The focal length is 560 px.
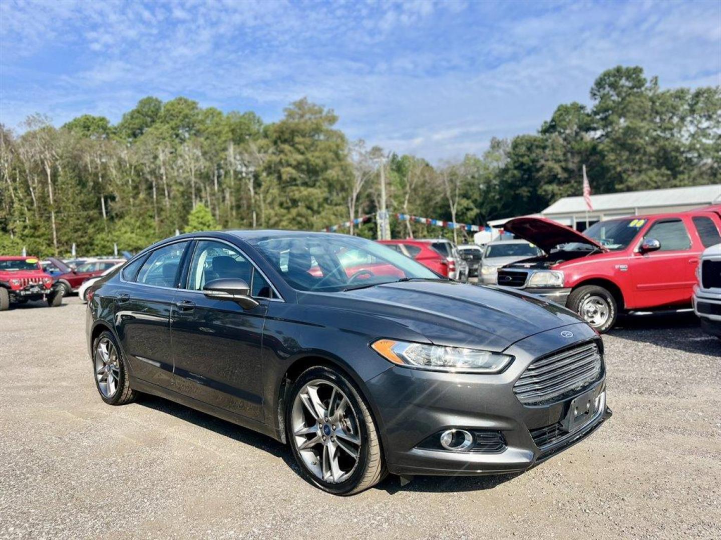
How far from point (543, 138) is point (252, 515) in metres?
66.4

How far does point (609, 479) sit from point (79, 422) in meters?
4.22

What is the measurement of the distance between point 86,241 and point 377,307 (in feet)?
200

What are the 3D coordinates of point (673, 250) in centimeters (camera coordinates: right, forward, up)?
(468, 837, 29)

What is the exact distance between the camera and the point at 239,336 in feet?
12.4

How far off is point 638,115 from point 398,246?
169 feet

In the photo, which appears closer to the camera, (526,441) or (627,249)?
(526,441)

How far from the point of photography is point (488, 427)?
9.55 feet

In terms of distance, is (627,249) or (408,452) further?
(627,249)

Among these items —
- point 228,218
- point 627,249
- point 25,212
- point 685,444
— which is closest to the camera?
point 685,444

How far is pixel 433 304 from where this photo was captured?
3.44 m

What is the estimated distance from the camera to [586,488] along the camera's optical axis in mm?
3283

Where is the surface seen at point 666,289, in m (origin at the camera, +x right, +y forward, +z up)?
(4.51, 8.26, -0.28)

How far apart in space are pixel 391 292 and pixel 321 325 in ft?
2.04

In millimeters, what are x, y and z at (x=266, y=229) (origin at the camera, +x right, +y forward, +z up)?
(-831, 4957, 357)

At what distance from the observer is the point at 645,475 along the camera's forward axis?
3432mm

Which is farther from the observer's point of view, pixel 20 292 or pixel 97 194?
pixel 97 194

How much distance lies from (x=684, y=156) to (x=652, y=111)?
6.01m

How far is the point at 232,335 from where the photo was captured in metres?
3.82

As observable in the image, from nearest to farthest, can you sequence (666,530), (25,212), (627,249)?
1. (666,530)
2. (627,249)
3. (25,212)

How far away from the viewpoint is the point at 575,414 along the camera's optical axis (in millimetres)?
3213

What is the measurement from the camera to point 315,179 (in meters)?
59.8

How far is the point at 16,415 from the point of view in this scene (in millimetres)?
5160
